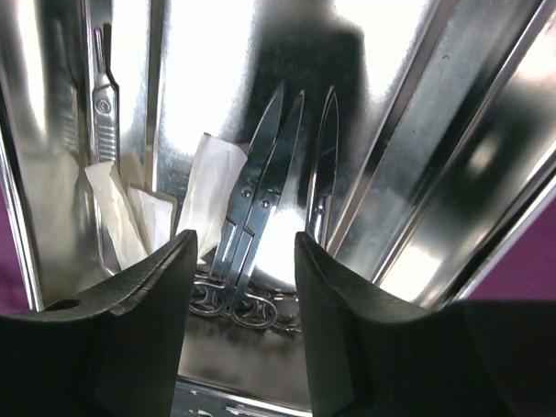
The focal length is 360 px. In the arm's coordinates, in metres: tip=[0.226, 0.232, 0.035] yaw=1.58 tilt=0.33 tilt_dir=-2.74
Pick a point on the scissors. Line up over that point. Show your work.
Scissors: at (259, 186)
Spot straight below the gripper: (249, 221)
Gap right in the picture ≈ 0.004 m
Gap up in the picture ≈ 0.017 m
Picture right, in the arm's axes = (cos(yaw), sin(yaw)) = (cos(1.58), sin(1.58)) = (-0.009, 1.000)
Picture up, in the arm's axes = (-sin(yaw), cos(yaw)) = (-1.000, -0.009)
Move = gap right × picture right + gap up × picture up = 0.004 × (-0.009, 1.000) + 0.017 × (-1.000, -0.009) = (-0.017, 0.004) m
Goal = tip + move = (0.226, 0.232) + (-0.017, 0.004) = (0.209, 0.236) m
Length of the move = √((-0.017)² + 0.004²) = 0.017 m
Lined up to begin with (within 0.02 m)? 0.017 < 0.02, so yes
